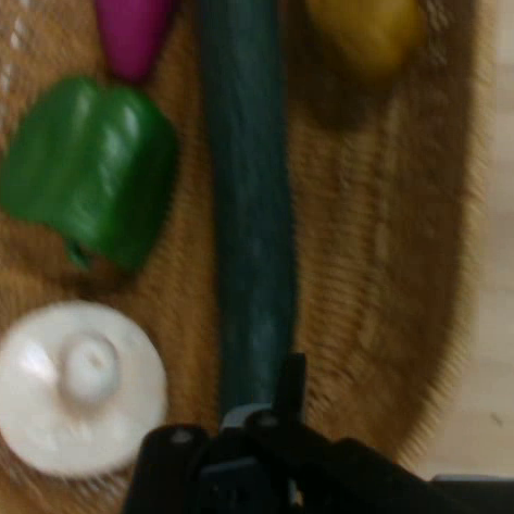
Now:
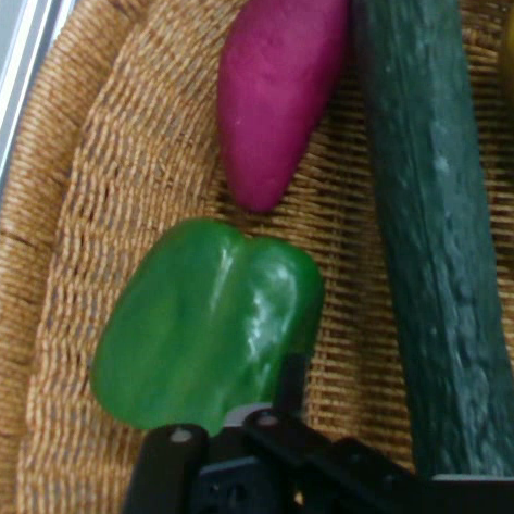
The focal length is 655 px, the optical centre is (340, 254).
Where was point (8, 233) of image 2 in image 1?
out of view
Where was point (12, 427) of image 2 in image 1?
out of view
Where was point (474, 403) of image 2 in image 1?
[247, 189]
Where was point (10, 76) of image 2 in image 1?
out of view
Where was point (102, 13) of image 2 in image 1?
out of view
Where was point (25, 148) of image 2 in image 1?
out of view
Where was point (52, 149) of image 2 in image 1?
out of view
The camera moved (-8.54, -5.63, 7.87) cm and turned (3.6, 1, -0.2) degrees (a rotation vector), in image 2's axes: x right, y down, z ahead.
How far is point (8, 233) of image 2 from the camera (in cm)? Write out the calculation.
In image 1: out of view, so can't triangulate
Estimated depth: about 25.9 cm
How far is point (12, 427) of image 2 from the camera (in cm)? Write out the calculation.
In image 1: out of view, so can't triangulate
Estimated depth: about 26.5 cm
